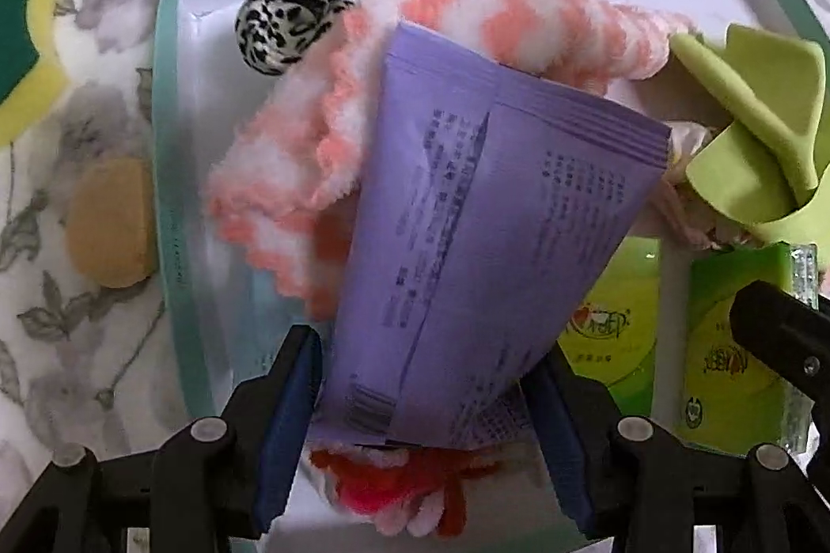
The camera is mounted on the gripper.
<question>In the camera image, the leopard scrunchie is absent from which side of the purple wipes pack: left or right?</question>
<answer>right</answer>
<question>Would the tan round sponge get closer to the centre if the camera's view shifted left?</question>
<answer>yes</answer>
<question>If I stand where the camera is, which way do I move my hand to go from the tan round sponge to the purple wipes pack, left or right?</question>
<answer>right</answer>
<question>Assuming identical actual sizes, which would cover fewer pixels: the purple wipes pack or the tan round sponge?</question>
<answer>the tan round sponge</answer>
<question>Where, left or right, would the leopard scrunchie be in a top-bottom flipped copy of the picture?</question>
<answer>left</answer>
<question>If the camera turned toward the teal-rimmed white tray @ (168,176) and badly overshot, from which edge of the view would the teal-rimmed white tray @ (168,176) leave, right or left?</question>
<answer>right</answer>
